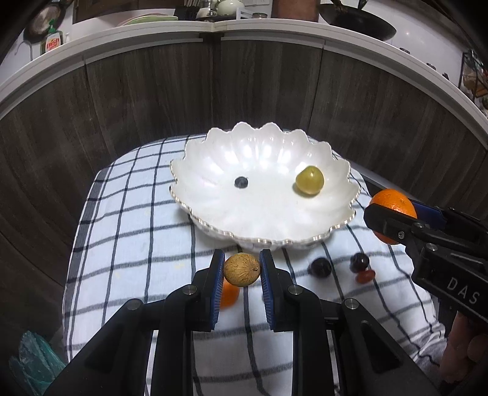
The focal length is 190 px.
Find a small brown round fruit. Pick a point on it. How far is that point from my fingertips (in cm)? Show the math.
Where the fingertips would meet: at (240, 255), depth ≈ 13.1 cm
Small brown round fruit: at (241, 267), depth ≈ 10.5 cm
Ahead = object depth - fingertip depth = 10.5 - 13.1 = -2.6 cm
Right of the fingertips ≈ 0.0 cm
Down from the fingertips ≈ 0.0 cm
Distance = √(ahead² + right² + down²) = √((-2.6)² + 0.0² + 0.0²) = 2.6 cm
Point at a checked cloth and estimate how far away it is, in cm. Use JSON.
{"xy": [138, 246], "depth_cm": 23.3}
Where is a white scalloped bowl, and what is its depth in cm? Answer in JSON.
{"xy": [265, 215], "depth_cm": 27.6}
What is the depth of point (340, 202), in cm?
25.4
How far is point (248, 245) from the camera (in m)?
0.190
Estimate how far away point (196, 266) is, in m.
0.223
